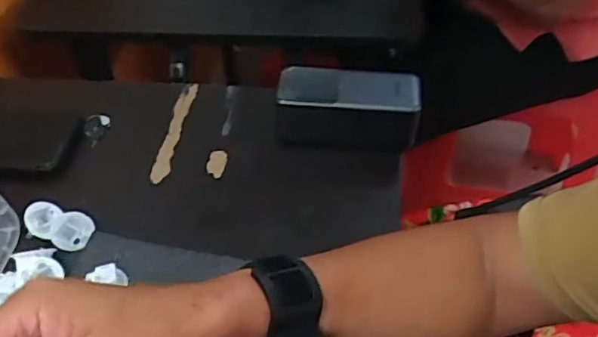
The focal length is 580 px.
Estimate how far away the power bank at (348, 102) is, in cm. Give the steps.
Endpoints: (275, 102), (420, 111)
Actual size ≈ 13.5 cm
Apparent size = √((420 - 275)² + (111 - 102)²) = 145 px
Depth = focal length · actual size / apparent size = 580 · 13.5 / 145 = 54.0 cm
